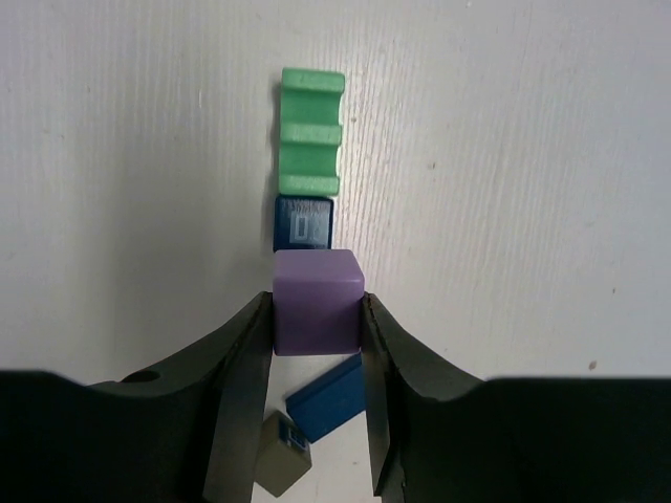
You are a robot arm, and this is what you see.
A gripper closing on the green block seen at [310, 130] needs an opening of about 3.0 cm.
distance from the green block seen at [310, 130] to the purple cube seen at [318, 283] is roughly 9.7 cm
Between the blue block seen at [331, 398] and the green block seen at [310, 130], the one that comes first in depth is the green block.
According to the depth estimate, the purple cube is 13.3 cm from the camera.
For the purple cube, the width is 2.8 cm.
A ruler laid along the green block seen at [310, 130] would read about 5.9 cm.
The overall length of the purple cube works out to 4.0 cm.
